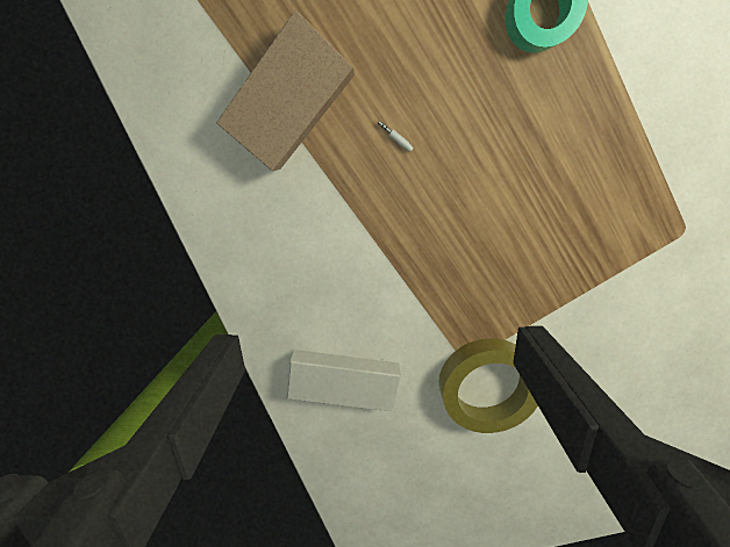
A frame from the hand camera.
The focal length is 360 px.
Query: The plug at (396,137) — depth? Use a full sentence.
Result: The distance between the lens and the plug at (396,137) is 319 millimetres.
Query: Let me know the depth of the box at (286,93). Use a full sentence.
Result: Along the camera's viewing axis, the box at (286,93) is 283 millimetres out.
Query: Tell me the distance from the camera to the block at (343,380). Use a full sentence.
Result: As far as I can tell, the block at (343,380) is 381 millimetres from the camera.
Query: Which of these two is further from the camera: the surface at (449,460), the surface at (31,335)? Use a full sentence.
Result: From the camera's viewpoint, the farther of the surface at (449,460) and the surface at (31,335) is the surface at (31,335).
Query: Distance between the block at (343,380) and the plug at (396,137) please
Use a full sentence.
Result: A string stretched from the block at (343,380) to the plug at (396,137) would measure 248 millimetres.
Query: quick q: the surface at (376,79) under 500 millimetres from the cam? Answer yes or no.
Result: Yes.
